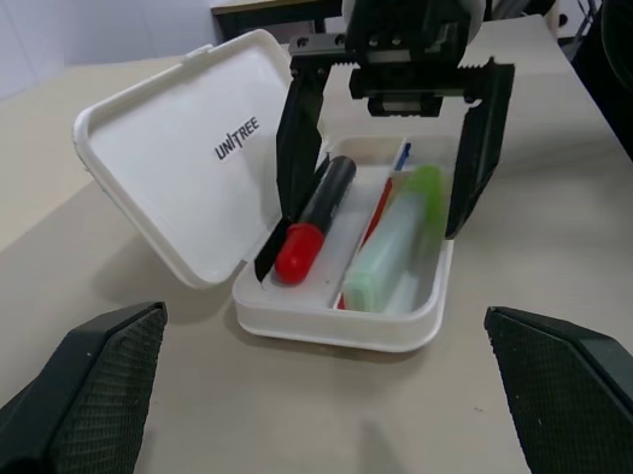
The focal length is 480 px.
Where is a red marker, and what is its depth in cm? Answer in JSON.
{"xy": [308, 234], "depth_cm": 22.6}
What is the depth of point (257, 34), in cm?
28.3
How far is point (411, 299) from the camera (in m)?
0.204
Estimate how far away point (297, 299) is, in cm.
21.3
